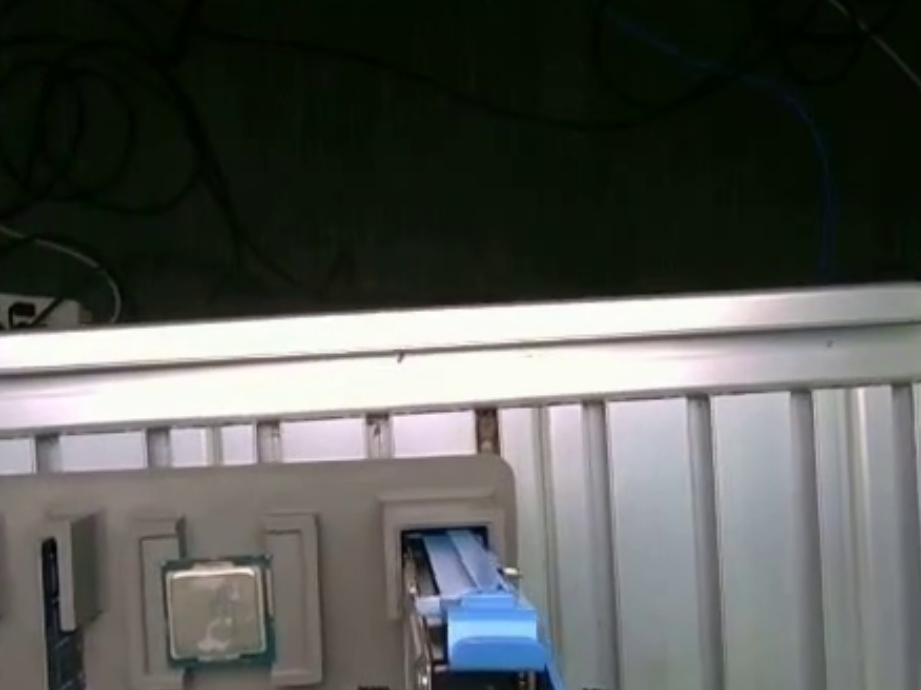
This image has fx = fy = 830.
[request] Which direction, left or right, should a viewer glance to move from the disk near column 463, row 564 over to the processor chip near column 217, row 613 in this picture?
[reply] Left.
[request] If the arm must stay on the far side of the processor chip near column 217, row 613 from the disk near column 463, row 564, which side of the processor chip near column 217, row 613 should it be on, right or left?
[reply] Left.
